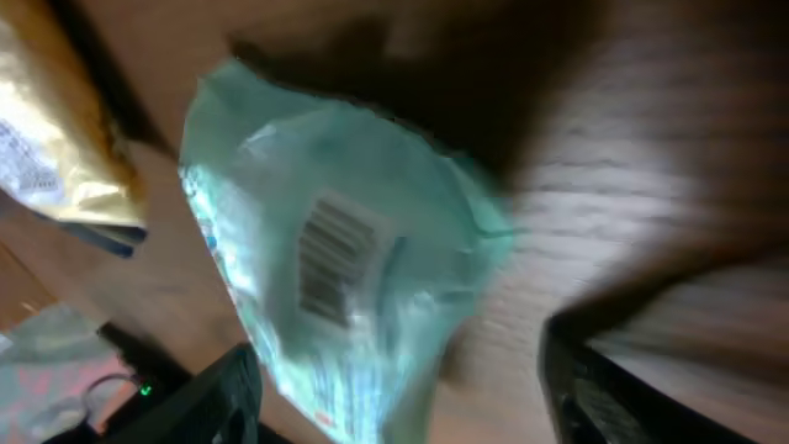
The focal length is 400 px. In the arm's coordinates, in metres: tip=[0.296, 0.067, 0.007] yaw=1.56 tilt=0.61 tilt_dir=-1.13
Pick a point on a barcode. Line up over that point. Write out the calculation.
Barcode: at (329, 257)
Spot straight below the gripper: (389, 366)
Offset right in the picture: about -0.007 m
Offset up in the picture: about 0.038 m
Picture right, in the arm's axes = (cos(yaw), sin(yaw)) = (cos(1.56), sin(1.56)) = (0.011, 1.000)
Picture up, in the arm's axes = (-sin(yaw), cos(yaw)) = (-1.000, 0.011)
Move = offset right * picture right + offset up * picture up = -0.007 * (0.011, 1.000) + 0.038 * (-1.000, 0.011) = (-0.038, -0.007) m
Goal = tip + move = (0.296, 0.067) + (-0.038, -0.007) = (0.258, 0.060) m
Length of the move = sqrt((-0.038)^2 + (-0.007)^2) = 0.039 m
Already lined up (within 0.02 m)? 0.039 >= 0.02, so no
